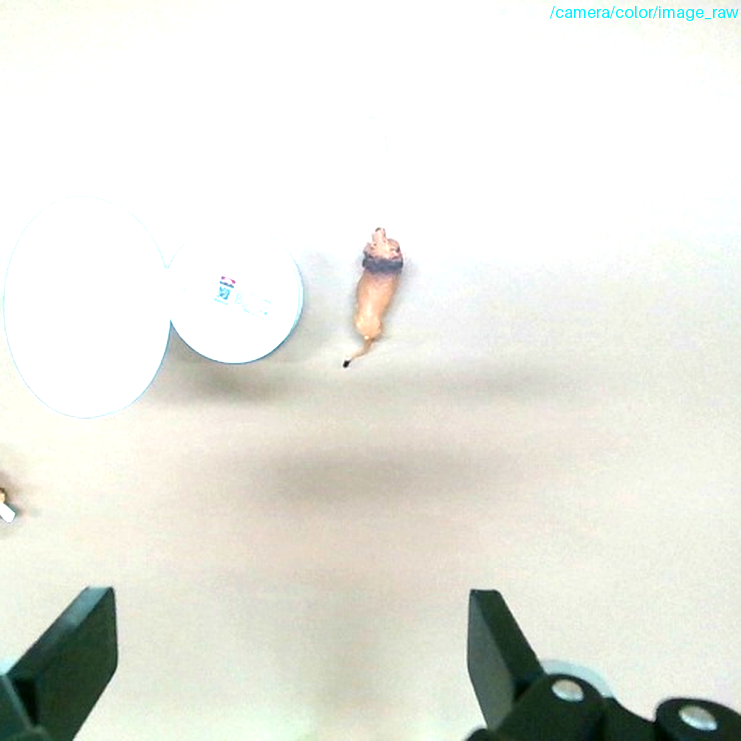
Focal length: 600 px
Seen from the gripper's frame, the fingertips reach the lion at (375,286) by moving 4.5 centimeters right, 10.7 centimeters up and 33.3 centimeters forward.
